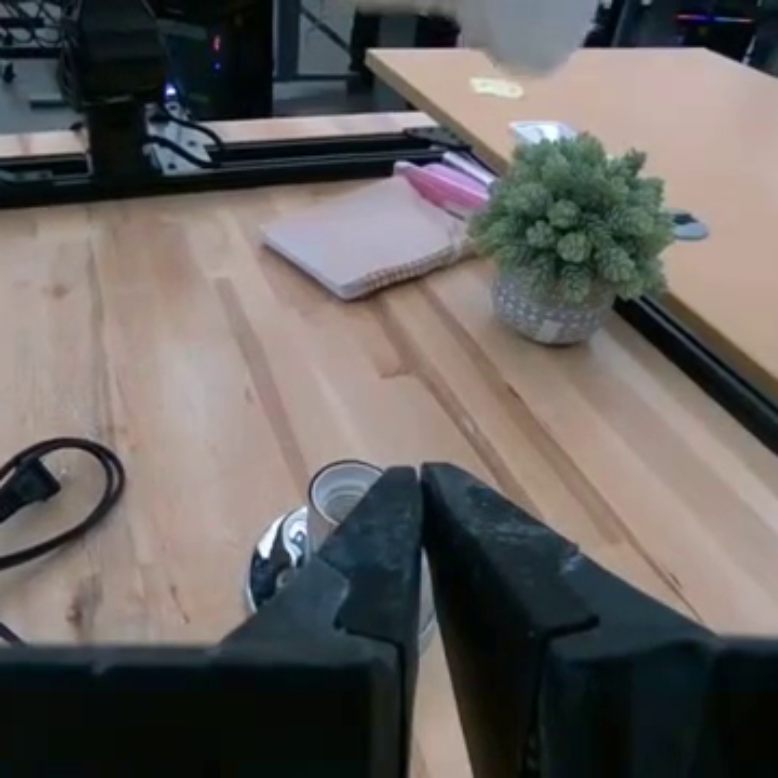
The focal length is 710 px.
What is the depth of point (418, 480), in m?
0.100
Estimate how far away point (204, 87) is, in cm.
248.4
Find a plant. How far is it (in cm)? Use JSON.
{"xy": [575, 217], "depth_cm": 47.6}
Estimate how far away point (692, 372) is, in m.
0.533
